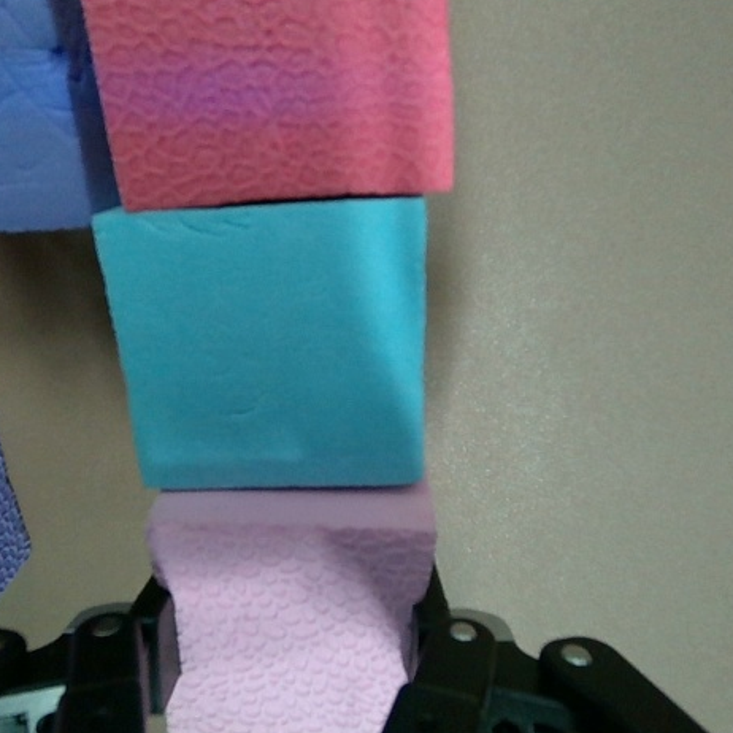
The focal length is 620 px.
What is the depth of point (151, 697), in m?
0.120
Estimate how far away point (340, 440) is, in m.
0.125
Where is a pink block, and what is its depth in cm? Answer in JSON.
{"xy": [262, 88], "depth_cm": 10.1}
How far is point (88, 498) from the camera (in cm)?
20.3
